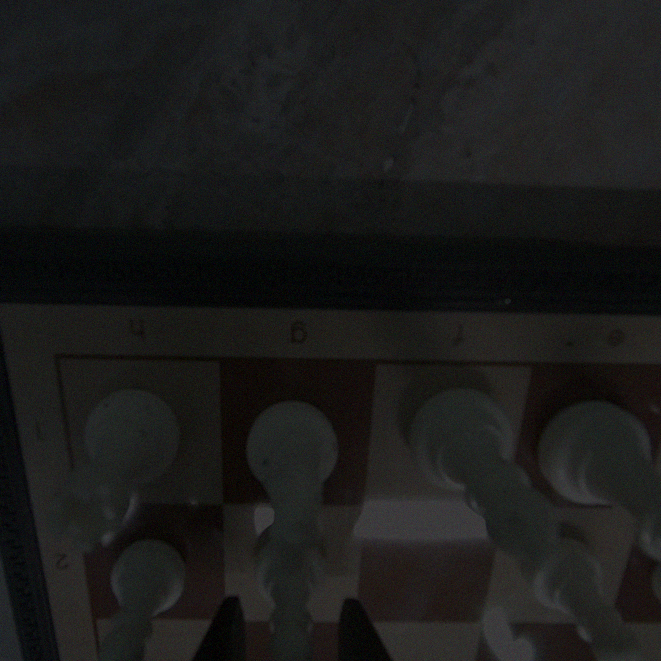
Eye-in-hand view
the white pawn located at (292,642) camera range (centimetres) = 8
